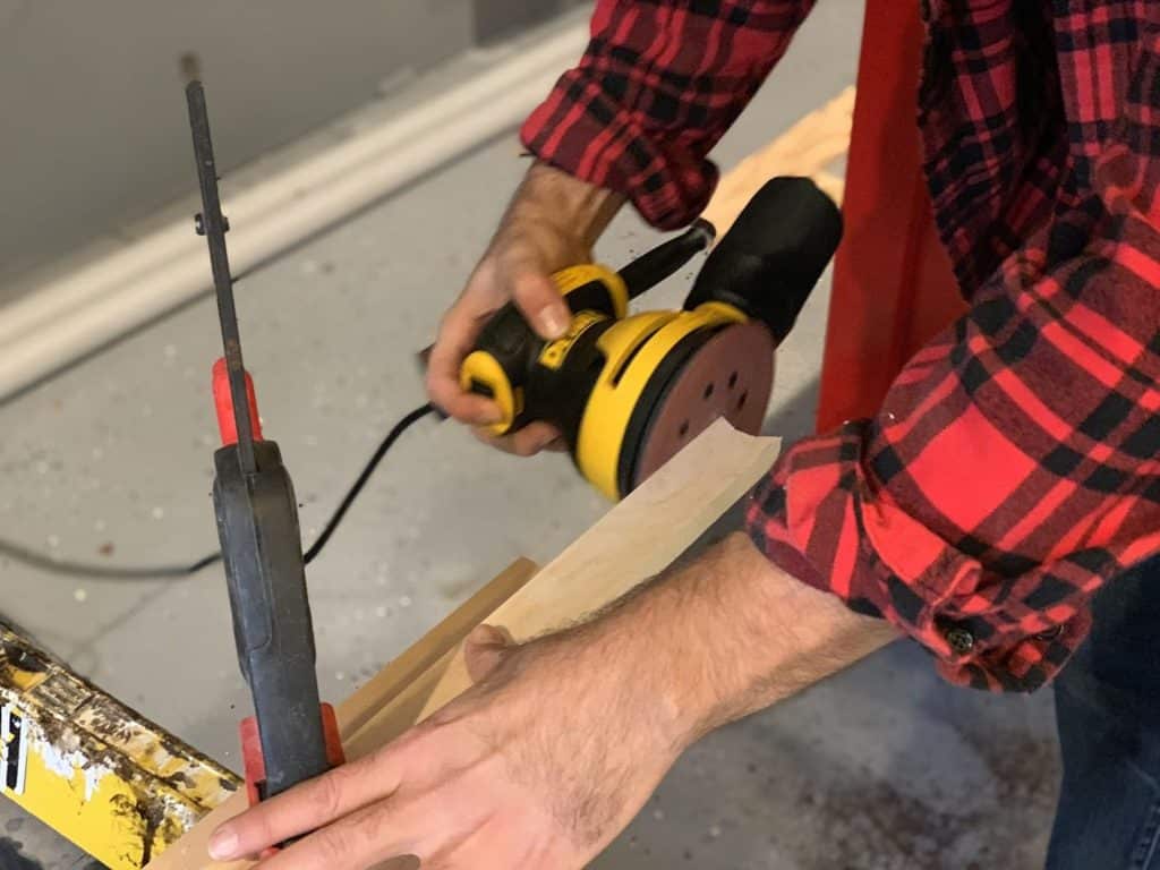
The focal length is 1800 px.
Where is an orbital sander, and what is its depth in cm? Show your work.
Position in the image: (663, 351)
Edge pixels: (492, 432), (839, 230)
Size in pixels = sqrt((839 - 492)**2 + (432 - 230)**2) = 402 px
Actual size ~ 24.4 cm
Depth = focal length * actual size / size in pixels = 1800 * 24.4 / 402 = 109.3 cm
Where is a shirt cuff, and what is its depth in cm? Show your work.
Position in the image: (903, 569)
Edge pixels: (768, 476), (1058, 671)
Size in pixels = sqrt((1058 - 768)**2 + (671 - 476)**2) = 349 px
Actual size ~ 16.7 cm
Depth = focal length * actual size / size in pixels = 1800 * 16.7 / 349 = 86.1 cm
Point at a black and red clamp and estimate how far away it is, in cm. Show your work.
Position in the image: (261, 545)
Edge pixels: (192, 82), (296, 783)
Size in pixels = sqrt((296 - 192)**2 + (783 - 82)**2) = 709 px
Actual size ~ 32.8 cm
Depth = focal length * actual size / size in pixels = 1800 * 32.8 / 709 = 83.3 cm
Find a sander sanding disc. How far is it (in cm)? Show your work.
Position in the image: (711, 394)
Edge pixels: (632, 475), (770, 335)
Size in pixels = sqrt((770 - 632)**2 + (475 - 335)**2) = 197 px
Actual size ~ 11.8 cm
Depth = focal length * actual size / size in pixels = 1800 * 11.8 / 197 = 107.8 cm
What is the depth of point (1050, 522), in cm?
84.0
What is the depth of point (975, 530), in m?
0.85
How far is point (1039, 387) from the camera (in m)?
0.83
